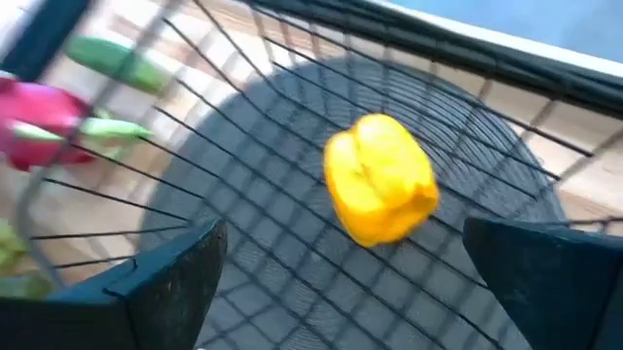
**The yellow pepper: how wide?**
2.7 inches

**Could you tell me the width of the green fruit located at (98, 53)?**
1.5 inches

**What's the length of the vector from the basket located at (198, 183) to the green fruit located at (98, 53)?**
8.0 inches

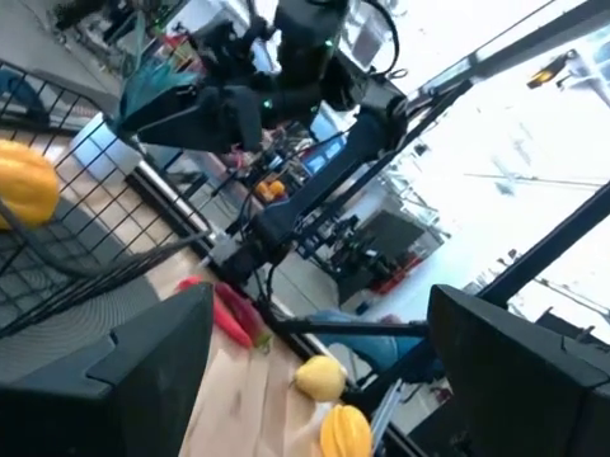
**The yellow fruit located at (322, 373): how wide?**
3.1 inches

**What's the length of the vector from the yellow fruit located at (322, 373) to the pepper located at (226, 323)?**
7.0 inches

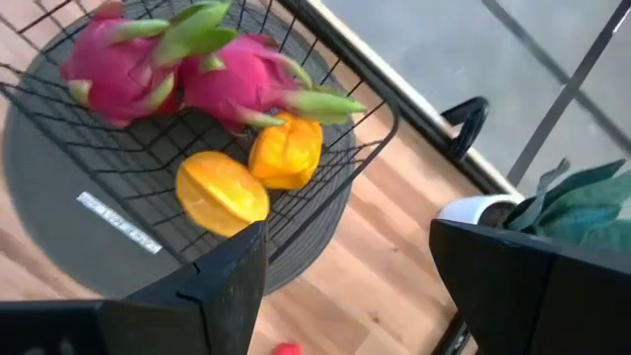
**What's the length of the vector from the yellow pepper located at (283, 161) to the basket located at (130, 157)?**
6.8 inches

